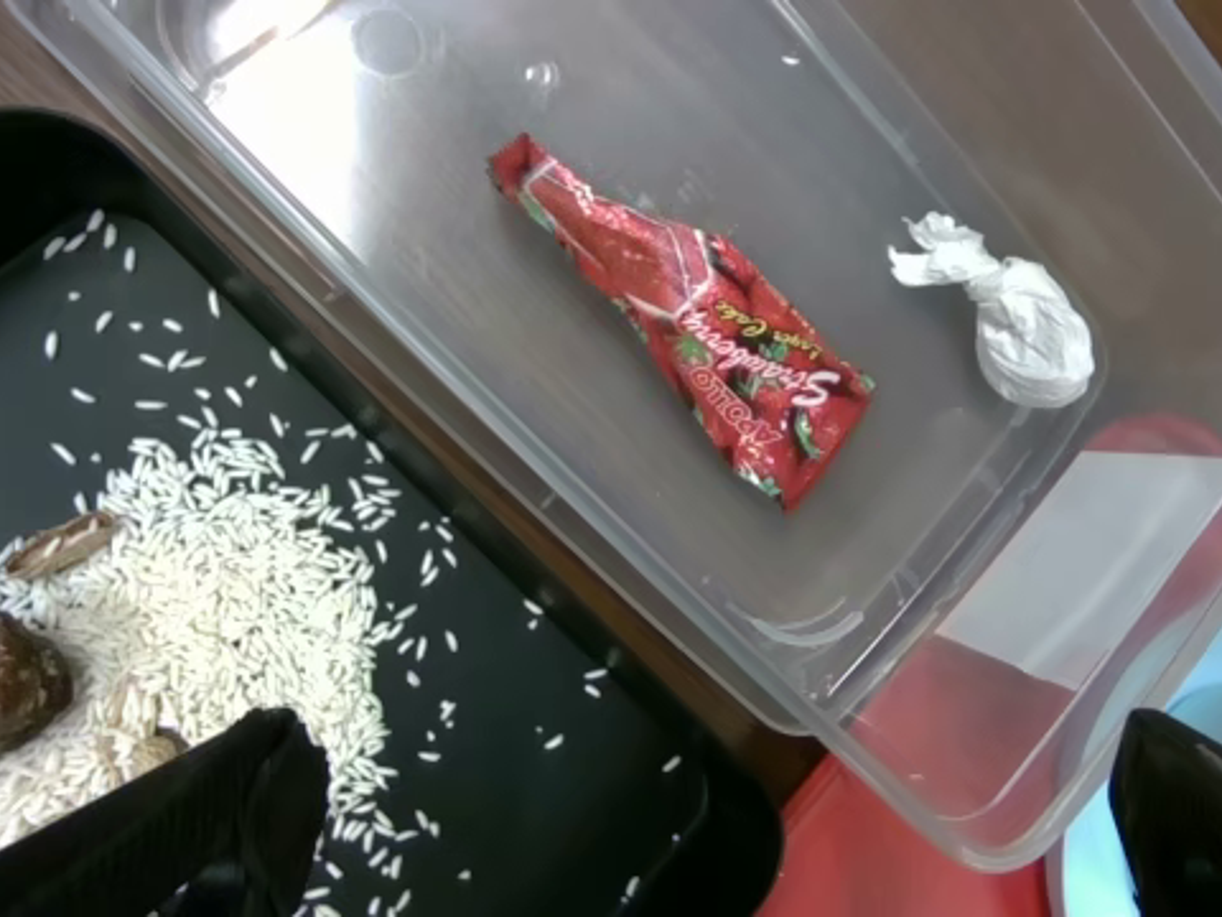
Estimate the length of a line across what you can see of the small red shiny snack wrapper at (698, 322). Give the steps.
Physical size ~ 13.5 cm
Opposite edges: (513, 141), (833, 455)
Apparent size = sqrt((833 - 513)**2 + (455 - 141)**2) = 448 px
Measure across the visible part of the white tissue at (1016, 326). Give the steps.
Physical size ~ 7.8 cm
Opposite edges: (923, 220), (1078, 395)
Apparent size = sqrt((1078 - 923)**2 + (395 - 220)**2) = 234 px
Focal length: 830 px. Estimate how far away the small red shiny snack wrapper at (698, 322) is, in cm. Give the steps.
Depth = focal length * physical size / apparent size = 830 * 13.5 / 448 = 25.0 cm
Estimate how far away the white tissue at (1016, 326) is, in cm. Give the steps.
Depth = focal length * physical size / apparent size = 830 * 7.8 / 234 = 27.7 cm
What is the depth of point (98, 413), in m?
0.21
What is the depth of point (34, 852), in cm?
6.2
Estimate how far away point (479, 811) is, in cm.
24.0
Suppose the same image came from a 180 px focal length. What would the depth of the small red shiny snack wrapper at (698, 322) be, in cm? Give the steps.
Depth = focal length * physical size / apparent size = 180 * 13.5 / 448 = 5.4 cm
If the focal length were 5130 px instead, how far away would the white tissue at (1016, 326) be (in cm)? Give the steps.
Depth = focal length * physical size / apparent size = 5130 * 7.8 / 234 = 171.0 cm
